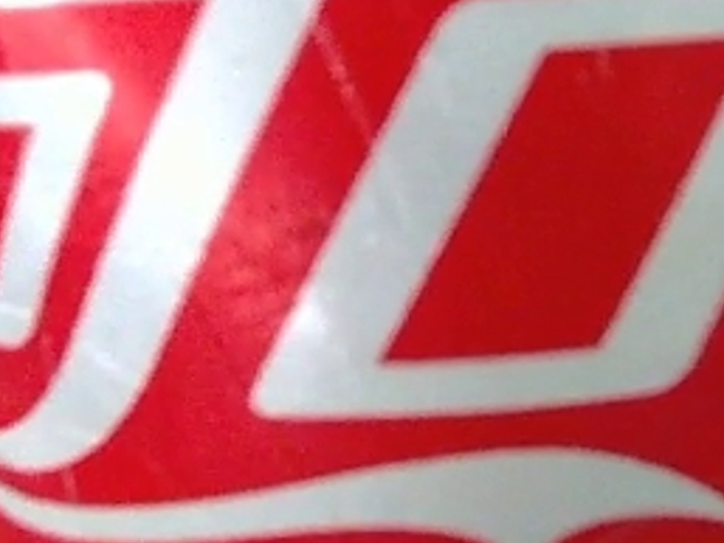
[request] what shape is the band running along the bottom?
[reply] It's a wavy, curved ribbon shape.
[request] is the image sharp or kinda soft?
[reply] It's soft, with blurry edges and little fine detail.
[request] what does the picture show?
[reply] A close-up of a glossy red surface with parts of large white characters and a white wavy stripe below them.
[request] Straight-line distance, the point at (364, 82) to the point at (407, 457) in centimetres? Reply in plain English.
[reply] About 1.7 cm apart.
